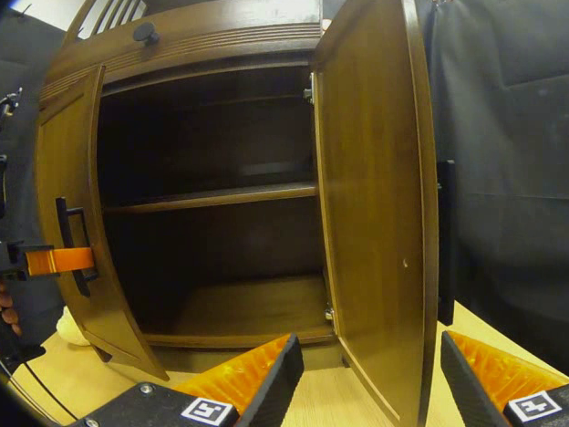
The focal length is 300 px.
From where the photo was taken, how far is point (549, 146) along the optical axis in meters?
0.492

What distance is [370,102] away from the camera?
19.6 centimetres

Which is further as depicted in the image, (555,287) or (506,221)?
(506,221)

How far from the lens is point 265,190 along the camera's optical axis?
1.374ft

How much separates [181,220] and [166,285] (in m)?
0.219

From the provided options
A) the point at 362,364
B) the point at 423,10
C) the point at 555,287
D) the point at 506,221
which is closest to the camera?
the point at 362,364

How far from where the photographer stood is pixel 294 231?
0.742 meters

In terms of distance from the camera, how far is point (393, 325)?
0.209 meters

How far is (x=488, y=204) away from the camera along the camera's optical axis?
73.7cm

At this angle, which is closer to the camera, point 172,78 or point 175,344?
point 172,78

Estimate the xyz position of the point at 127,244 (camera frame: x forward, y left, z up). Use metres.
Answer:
(0.734, 0.449, -0.094)

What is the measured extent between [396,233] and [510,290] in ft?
2.525

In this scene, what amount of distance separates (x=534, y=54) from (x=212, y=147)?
92.2 cm

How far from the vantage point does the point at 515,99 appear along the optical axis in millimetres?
584

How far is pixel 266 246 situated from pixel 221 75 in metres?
0.484

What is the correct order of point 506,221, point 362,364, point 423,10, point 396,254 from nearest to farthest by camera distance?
1. point 396,254
2. point 362,364
3. point 506,221
4. point 423,10

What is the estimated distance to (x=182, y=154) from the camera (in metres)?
0.691

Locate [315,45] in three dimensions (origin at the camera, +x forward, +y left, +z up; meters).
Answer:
(0.372, -0.028, 0.283)

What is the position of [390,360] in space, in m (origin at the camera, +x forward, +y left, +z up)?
(0.224, -0.087, -0.155)

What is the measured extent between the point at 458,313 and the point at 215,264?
0.630 m

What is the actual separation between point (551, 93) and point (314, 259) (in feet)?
2.689

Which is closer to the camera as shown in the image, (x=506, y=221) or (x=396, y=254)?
(x=396, y=254)

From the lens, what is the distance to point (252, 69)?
1.296 ft
